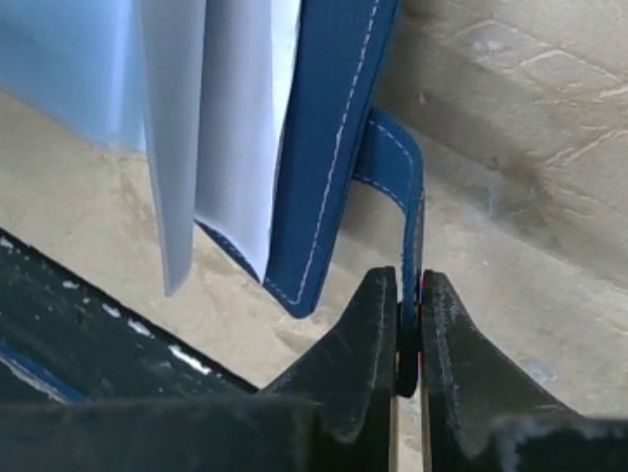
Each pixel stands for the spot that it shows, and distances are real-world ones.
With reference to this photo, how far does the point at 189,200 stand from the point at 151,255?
0.248ft

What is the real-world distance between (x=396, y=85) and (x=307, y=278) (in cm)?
5.2

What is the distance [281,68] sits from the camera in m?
0.15

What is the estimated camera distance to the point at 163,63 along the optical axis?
15.4 cm

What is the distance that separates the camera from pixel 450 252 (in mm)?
180

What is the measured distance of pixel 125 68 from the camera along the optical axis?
0.18 meters

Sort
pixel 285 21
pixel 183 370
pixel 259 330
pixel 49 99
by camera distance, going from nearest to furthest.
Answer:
1. pixel 285 21
2. pixel 49 99
3. pixel 259 330
4. pixel 183 370

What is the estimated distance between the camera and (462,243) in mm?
176

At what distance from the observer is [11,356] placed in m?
0.32

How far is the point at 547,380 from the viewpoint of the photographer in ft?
0.60

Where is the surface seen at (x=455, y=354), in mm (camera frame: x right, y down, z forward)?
(20, 17, 94)

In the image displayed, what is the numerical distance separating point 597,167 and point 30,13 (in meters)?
0.15

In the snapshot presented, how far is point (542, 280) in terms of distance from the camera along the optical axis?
168 mm

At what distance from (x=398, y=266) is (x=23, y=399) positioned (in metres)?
0.21

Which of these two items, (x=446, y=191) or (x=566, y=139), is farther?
(x=446, y=191)

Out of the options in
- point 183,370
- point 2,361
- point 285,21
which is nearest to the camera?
point 285,21

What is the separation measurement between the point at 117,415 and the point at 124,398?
0.27 metres

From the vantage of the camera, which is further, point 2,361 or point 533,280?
point 2,361

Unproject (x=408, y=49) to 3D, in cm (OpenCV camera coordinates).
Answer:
(2.2, -4.4, 15.9)

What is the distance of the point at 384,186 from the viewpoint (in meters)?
0.16

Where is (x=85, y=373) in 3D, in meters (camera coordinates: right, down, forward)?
(-0.092, 0.056, 0.300)

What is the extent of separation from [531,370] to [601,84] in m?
0.08

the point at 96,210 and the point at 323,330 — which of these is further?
the point at 96,210
